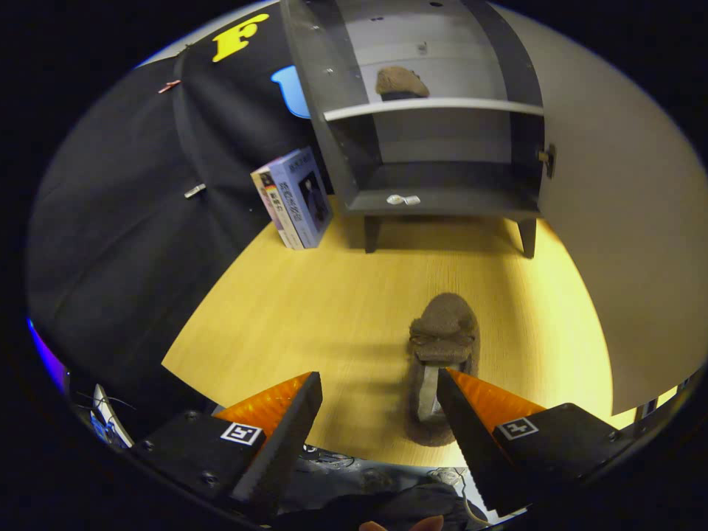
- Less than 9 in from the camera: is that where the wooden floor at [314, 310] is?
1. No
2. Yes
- 1
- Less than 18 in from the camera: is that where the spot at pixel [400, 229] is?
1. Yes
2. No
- 2
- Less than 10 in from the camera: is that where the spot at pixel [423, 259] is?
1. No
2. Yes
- 1
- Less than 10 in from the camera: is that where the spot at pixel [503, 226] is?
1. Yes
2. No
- 2
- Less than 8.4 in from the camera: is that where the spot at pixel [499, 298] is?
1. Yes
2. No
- 2
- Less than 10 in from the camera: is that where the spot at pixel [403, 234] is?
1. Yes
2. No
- 2
